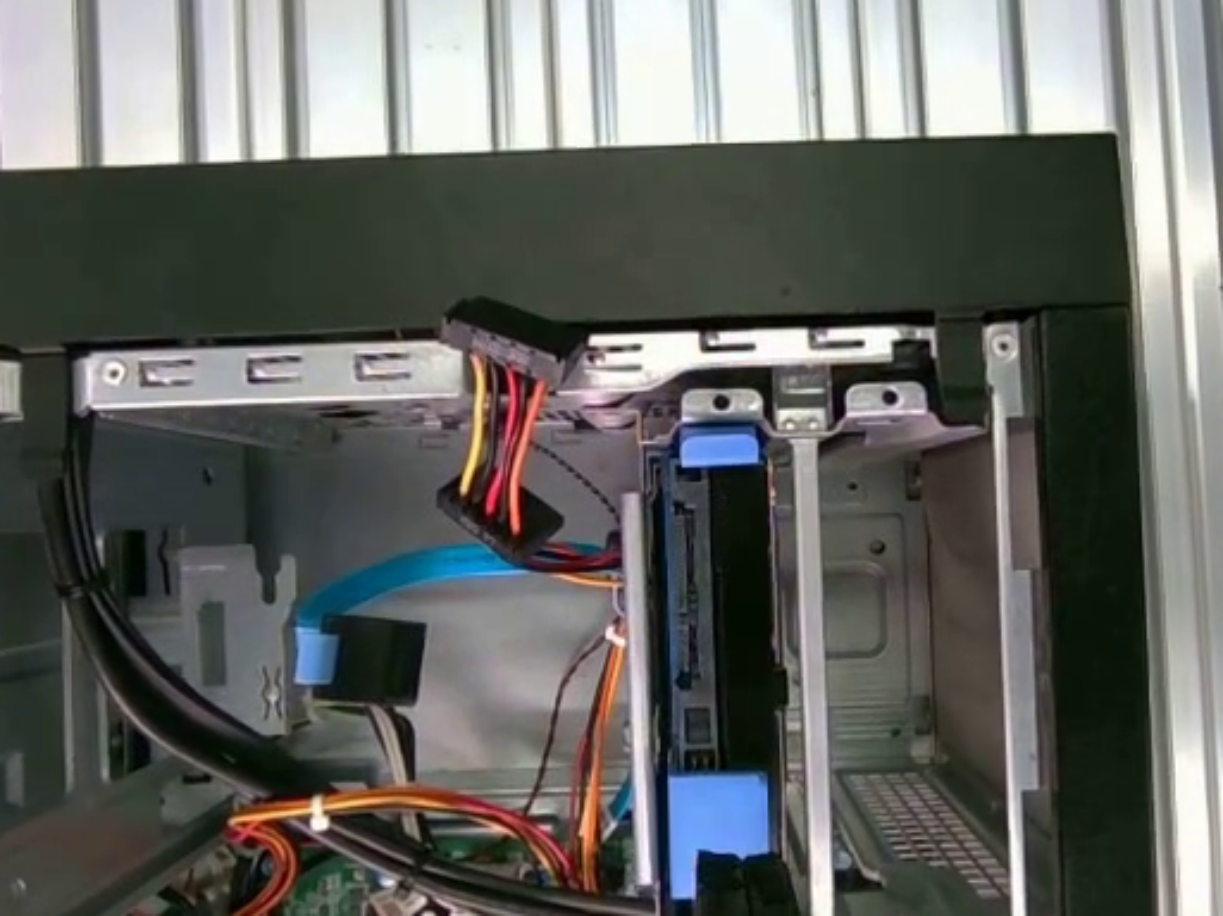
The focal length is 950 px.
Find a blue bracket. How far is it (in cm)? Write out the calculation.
Pixel: (716, 828)
Edges: (668, 836), (771, 836)
Size in the image = 771 - 668 = 103 px
True size ≈ 2.2 cm
Depth = focal length * true size / size in the image = 950 * 2.2 / 103 = 20.3 cm
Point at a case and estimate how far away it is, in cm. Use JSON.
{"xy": [523, 227], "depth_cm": 18.7}
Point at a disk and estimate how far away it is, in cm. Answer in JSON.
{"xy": [723, 630], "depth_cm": 20.6}
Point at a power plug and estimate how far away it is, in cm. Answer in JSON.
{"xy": [506, 354], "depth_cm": 17.2}
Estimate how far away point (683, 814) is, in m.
0.201
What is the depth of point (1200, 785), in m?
0.363
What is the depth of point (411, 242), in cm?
18.7
